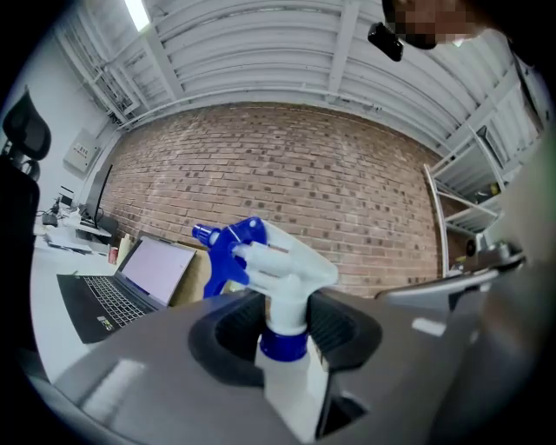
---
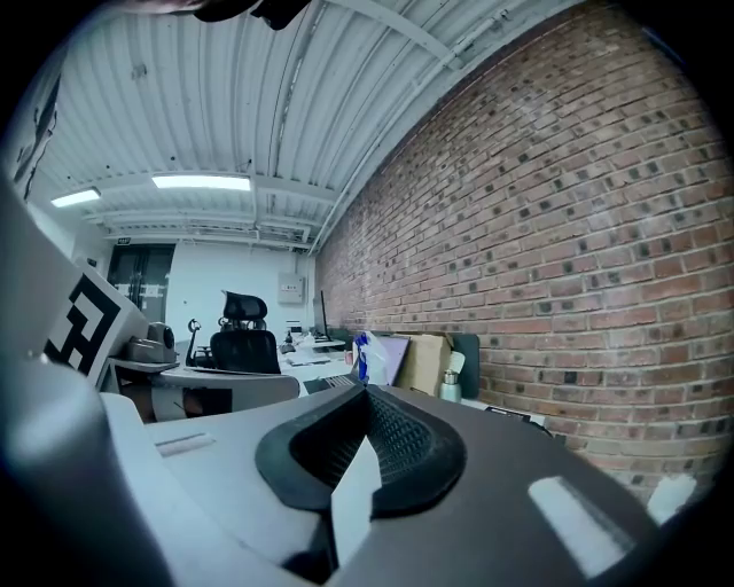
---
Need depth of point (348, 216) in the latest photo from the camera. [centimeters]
Around 183.2cm
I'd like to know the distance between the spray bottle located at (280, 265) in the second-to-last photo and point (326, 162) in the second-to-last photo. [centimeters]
Around 89.6cm
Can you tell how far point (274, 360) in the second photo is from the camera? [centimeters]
Around 92.8cm
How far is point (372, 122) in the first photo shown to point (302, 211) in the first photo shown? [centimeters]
Around 133.7cm
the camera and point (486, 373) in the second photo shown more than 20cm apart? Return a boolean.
True
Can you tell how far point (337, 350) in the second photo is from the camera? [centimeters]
Around 137.1cm
